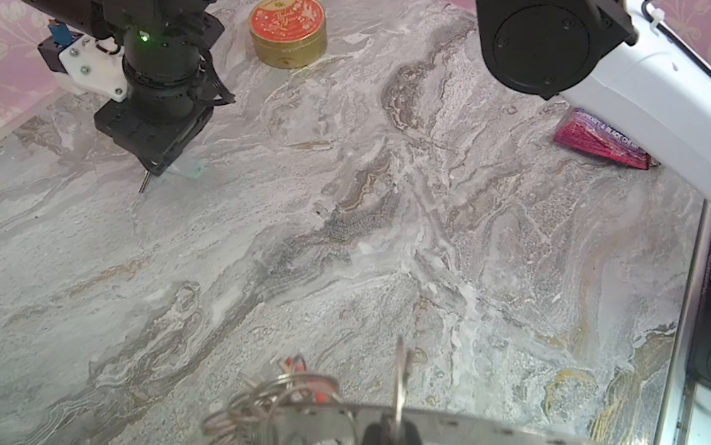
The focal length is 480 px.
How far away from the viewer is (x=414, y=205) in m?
0.494

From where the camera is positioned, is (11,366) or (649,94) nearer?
(649,94)

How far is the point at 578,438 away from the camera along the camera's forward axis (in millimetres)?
371

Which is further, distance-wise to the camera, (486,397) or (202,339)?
(202,339)

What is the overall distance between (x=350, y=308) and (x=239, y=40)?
39.5 centimetres

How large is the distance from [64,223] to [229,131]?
183 mm

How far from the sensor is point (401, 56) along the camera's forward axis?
0.615 m

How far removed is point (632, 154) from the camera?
48.8 cm

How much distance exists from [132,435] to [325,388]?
0.149m

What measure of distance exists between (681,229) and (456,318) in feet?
0.829

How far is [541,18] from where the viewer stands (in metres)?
0.225

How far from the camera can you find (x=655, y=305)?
1.391 feet

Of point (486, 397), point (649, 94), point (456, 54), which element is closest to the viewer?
point (649, 94)

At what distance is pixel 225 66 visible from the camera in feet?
2.024

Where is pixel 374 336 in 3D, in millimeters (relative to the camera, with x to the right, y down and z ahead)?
(18, 91, 426)

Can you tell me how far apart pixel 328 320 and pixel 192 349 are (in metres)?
0.115

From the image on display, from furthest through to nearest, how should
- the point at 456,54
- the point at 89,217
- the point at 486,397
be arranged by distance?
1. the point at 456,54
2. the point at 89,217
3. the point at 486,397

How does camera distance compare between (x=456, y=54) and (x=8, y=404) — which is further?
(x=456, y=54)

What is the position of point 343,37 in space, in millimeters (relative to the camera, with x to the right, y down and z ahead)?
(-15, -239, 641)

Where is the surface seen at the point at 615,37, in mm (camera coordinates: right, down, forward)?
(134, -89, 229)

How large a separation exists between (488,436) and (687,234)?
0.284 metres

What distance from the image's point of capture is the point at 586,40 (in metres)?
0.226

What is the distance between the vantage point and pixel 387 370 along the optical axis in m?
0.411
